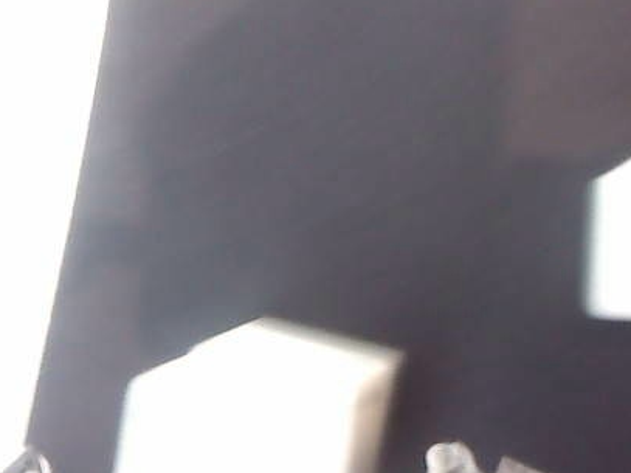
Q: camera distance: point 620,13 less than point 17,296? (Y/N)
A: Y
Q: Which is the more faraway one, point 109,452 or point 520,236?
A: point 109,452
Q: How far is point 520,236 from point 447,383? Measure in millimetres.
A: roughly 44 millimetres
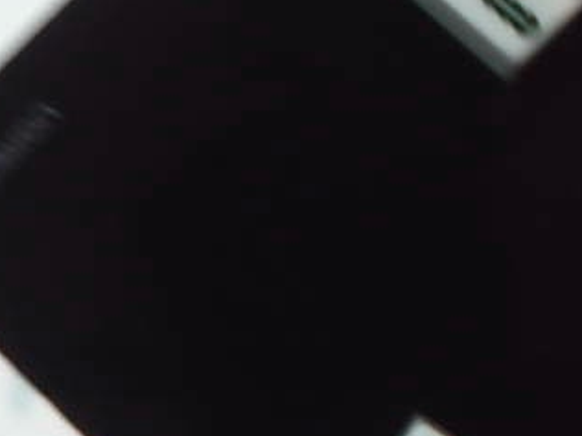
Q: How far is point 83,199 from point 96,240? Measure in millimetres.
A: roughly 12 millimetres
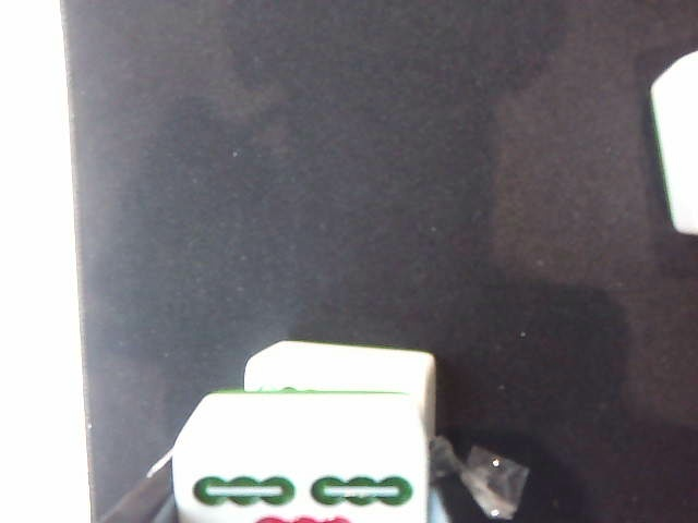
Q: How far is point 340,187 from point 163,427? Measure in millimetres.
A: roughly 94 millimetres
